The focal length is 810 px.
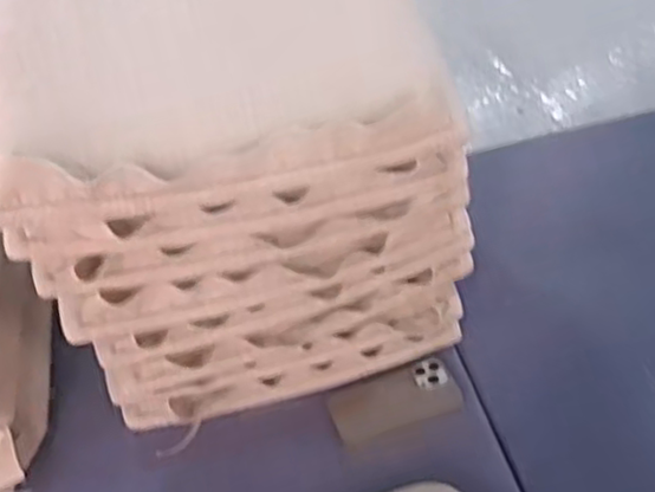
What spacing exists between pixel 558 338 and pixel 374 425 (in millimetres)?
333

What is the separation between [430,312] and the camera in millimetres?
1057

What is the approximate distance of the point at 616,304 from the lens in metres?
1.256

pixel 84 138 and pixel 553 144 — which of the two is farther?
pixel 553 144

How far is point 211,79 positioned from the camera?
76.3 cm

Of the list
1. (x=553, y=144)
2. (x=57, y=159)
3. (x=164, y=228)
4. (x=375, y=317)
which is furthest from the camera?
(x=553, y=144)

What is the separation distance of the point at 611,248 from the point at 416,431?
485mm

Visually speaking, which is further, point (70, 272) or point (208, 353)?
point (208, 353)

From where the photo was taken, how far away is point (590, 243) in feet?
4.308

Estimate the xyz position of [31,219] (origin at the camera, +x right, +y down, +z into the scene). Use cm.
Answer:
(-26.5, -2.4, 72.2)

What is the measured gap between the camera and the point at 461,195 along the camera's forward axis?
0.851 meters

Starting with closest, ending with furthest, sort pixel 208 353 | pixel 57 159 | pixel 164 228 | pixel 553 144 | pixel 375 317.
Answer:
pixel 57 159 < pixel 164 228 < pixel 208 353 < pixel 375 317 < pixel 553 144

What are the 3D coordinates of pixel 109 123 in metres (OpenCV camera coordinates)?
(-0.197, -0.110, 0.726)

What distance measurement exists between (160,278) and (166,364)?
139 mm

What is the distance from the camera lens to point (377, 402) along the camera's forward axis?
1072 mm

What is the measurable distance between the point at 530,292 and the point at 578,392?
22.7 centimetres

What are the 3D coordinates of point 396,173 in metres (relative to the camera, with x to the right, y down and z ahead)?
(0.066, -0.070, 0.778)

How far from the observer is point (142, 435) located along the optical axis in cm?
106.9

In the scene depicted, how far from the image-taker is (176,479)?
3.417 ft

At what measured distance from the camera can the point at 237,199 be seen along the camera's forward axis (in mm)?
748

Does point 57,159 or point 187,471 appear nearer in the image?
point 57,159

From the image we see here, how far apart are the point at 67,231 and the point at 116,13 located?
0.802ft

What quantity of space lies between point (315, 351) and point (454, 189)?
33.6cm
